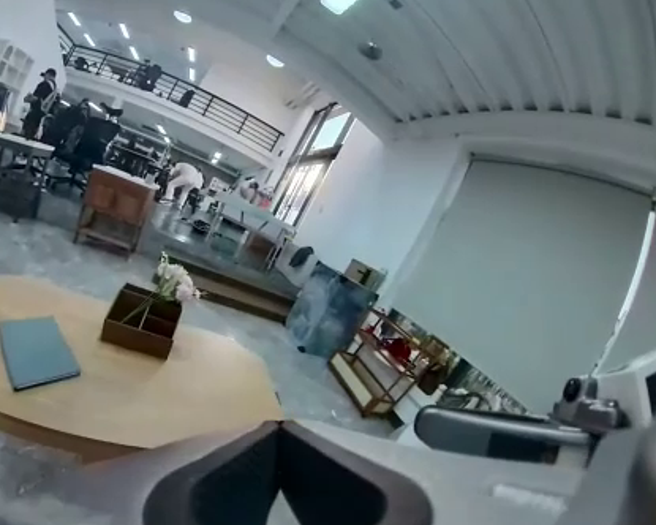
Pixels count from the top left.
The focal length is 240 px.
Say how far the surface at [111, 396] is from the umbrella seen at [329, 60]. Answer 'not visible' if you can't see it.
not visible

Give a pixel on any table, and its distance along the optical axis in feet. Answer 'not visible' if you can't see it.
[155, 392], 1.3 feet

